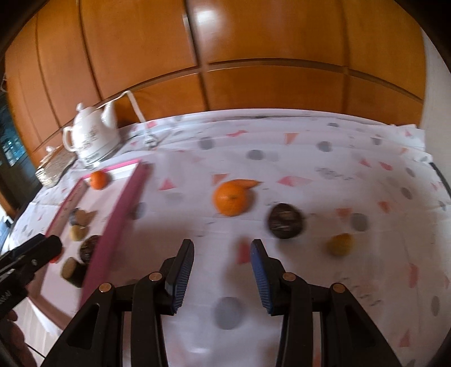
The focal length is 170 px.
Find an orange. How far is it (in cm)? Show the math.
Pixel: (230, 198)
Opposite edges: (214, 191), (247, 207)
Size in the image = √((247 − 214)² + (207 − 191)²) = 37 px
Actual size ≈ 4.4 cm
Distance = focal length × actual size ÷ size in the image = 170 × 4.4 ÷ 37 = 20.2 cm
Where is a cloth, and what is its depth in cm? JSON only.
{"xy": [360, 179], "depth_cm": 22.0}
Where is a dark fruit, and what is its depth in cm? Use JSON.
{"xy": [285, 221], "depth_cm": 17.0}
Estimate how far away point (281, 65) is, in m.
0.319
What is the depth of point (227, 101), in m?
0.418
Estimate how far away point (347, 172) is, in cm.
23.6
